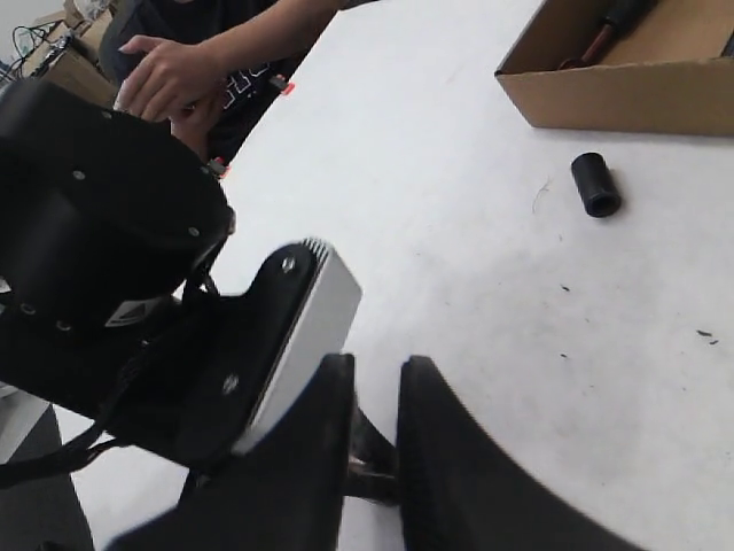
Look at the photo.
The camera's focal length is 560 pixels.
Work out which of the spot at (283, 118) and the loose black sleeve at (595, 184) is closer to the camera.
loose black sleeve at (595, 184)
Work out which of the cardboard box at (619, 99) and the spot at (62, 319) is closer to the camera.
spot at (62, 319)
Work out which of the spot at (366, 411) and the spot at (48, 175) is closer to the camera.
spot at (48, 175)
